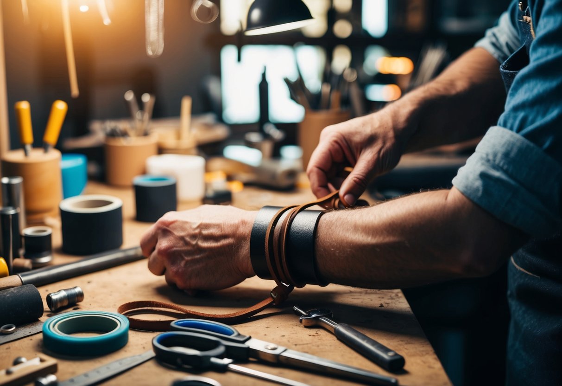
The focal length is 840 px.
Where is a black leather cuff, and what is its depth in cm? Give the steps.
Pixel: (292, 245)
Opposite edges: (255, 218), (326, 283)
Size in the image = sqrt((326 - 255)^2 + (283 - 218)^2) = 96 px
True size ≈ 11.7 cm
Depth = focal length * true size / size in the image = 840 * 11.7 / 96 = 102.4 cm
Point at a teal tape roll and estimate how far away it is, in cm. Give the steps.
Pixel: (84, 324)
Opposite edges: (42, 335), (128, 330)
Size in the image = sqrt((128 - 42)^2 + (335 - 330)^2) = 86 px
True size ≈ 9.5 cm
Depth = focal length * true size / size in the image = 840 * 9.5 / 86 = 92.8 cm
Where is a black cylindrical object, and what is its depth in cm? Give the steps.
Pixel: (81, 266)
Opposite edges: (21, 281), (142, 252)
Size in the image = sqrt((142 - 21)^2 + (281 - 252)^2) = 124 px
True size ≈ 16.7 cm
Depth = focal length * true size / size in the image = 840 * 16.7 / 124 = 113.1 cm
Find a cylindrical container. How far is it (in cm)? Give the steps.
Pixel: (91, 224)
Opposite edges: (62, 235), (121, 212)
Size in the image = sqrt((121 - 62)^2 + (235 - 212)^2) = 63 px
True size ≈ 9.1 cm
Depth = focal length * true size / size in the image = 840 * 9.1 / 63 = 121.3 cm
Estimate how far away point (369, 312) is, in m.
1.032
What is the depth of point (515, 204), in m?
0.905
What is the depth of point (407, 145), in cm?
131.2
